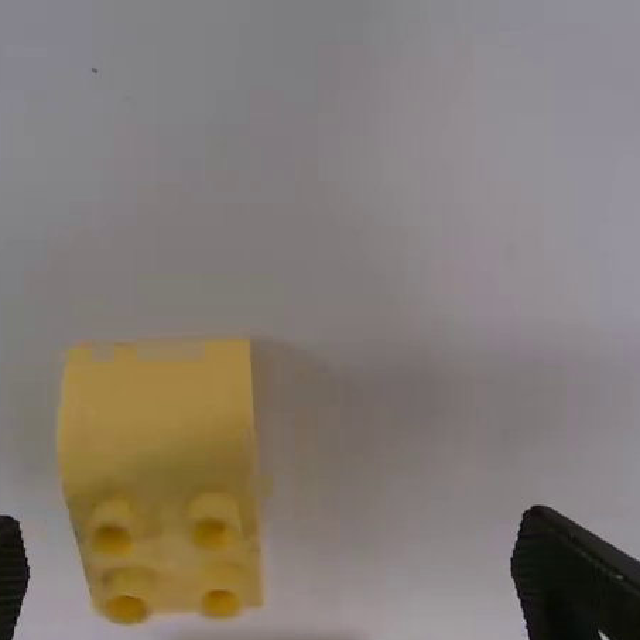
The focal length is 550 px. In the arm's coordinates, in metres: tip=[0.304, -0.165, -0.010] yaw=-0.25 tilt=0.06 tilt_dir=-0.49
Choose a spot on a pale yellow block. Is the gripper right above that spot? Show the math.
Pale yellow block: pixel (157, 448)
Going straight down, the gripper lands at: (264, 536)
Offset right in the picture: about -0.017 m
Offset up in the picture: about 0.018 m
Picture right, in the arm's axes = (cos(yaw), sin(yaw)) = (cos(-0.25), sin(-0.25)) = (0.969, -0.247)
Picture up, in the arm's axes = (-sin(yaw), cos(yaw)) = (0.247, 0.969)
Move = offset right * picture right + offset up * picture up = -0.017 * (0.969, -0.247) + 0.018 * (0.247, 0.969) = (-0.012, 0.022) m
New position = tip + move = (0.304, -0.165) + (-0.012, 0.022) = (0.292, -0.143) m
Length of the move = sqrt((-0.012)^2 + 0.022^2) = 0.025 m
Lined up (within 0.02 m)? 0.025 >= 0.02, so no
